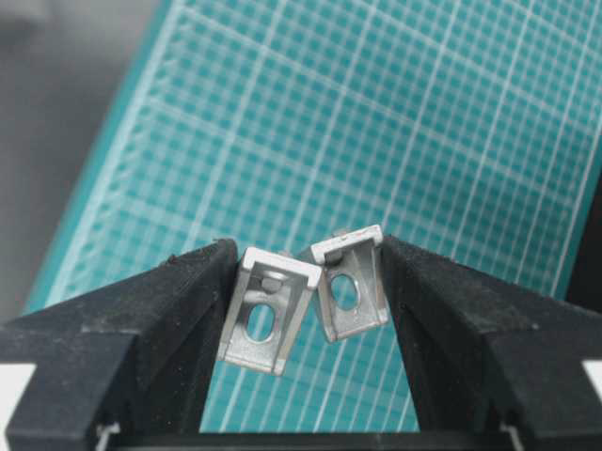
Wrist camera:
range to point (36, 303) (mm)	275
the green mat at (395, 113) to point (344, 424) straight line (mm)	172
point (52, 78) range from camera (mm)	274
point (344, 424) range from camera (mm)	331
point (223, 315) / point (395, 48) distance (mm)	238
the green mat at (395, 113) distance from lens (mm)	337
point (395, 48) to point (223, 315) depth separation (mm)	192
